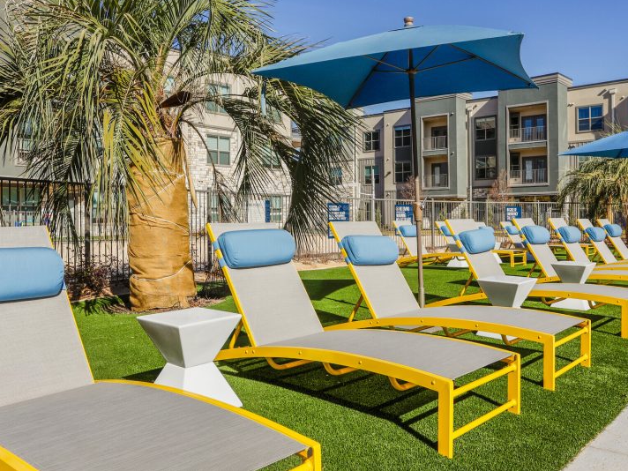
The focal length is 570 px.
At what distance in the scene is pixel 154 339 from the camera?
3531 mm

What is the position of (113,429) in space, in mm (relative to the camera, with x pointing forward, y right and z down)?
(2229, -766, 742)

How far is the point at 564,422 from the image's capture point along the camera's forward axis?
10.2 ft

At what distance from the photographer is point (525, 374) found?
13.3 ft

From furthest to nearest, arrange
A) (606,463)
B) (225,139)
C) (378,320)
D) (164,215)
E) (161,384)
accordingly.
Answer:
(225,139), (164,215), (378,320), (161,384), (606,463)

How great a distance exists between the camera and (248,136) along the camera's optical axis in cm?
766

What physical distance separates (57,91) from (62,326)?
3.24 metres

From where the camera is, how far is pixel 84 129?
17.6 ft

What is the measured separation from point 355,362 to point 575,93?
3537 cm

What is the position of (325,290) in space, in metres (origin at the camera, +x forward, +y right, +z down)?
(9.14, 0.18, 0.89)

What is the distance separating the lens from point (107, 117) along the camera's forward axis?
17.0 feet

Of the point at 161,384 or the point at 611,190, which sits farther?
the point at 611,190

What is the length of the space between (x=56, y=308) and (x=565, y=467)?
278cm

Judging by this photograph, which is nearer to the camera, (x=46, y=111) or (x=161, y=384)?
(x=161, y=384)

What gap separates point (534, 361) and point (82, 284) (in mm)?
6722

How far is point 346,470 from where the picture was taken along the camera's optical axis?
2.63m

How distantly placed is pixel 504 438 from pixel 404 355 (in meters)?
0.67

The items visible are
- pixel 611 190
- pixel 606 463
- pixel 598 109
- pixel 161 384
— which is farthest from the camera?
pixel 598 109

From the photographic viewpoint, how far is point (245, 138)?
7.67 m

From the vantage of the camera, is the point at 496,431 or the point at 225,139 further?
the point at 225,139

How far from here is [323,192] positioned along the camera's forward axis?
7672 mm

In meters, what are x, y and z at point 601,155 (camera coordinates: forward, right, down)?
(10.32, 5.41, -1.51)

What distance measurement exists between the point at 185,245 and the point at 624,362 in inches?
195
